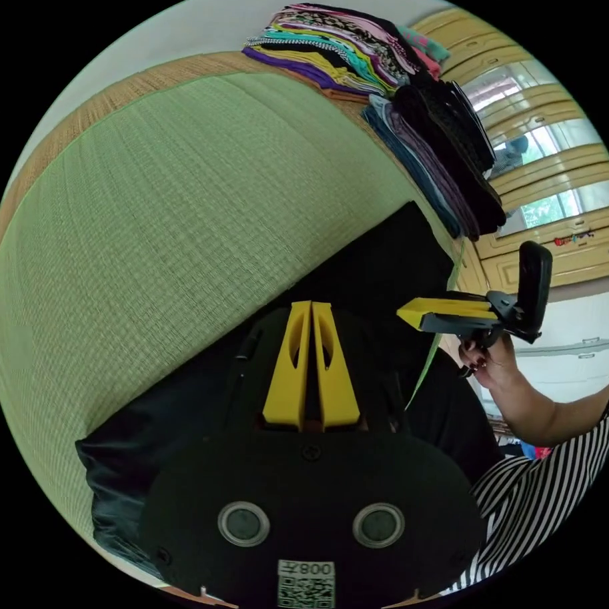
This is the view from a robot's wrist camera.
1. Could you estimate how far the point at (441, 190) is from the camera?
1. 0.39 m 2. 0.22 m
1.
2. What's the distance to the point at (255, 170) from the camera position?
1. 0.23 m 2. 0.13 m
1.
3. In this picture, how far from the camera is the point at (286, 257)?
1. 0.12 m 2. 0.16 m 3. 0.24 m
3.
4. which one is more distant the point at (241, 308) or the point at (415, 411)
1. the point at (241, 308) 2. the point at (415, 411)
2.
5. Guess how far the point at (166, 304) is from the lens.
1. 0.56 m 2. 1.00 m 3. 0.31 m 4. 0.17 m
4.
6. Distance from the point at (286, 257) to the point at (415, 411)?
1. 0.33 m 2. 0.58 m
1.
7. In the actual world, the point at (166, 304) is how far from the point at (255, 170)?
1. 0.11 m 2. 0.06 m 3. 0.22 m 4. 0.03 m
3.
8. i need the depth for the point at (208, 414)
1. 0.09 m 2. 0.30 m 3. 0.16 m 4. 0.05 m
3.
